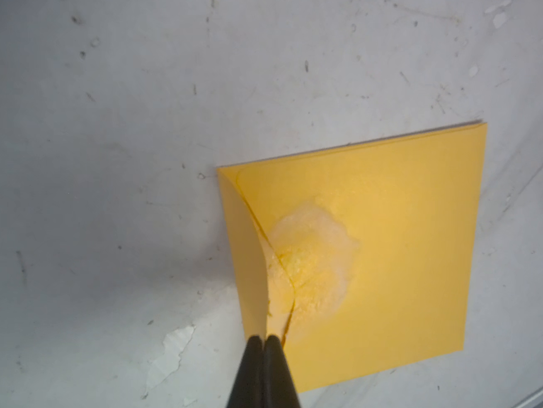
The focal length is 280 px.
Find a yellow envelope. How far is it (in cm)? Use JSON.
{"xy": [351, 224], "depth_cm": 11.6}
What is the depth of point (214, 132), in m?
0.10
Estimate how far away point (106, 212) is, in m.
0.10
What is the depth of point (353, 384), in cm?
14.4
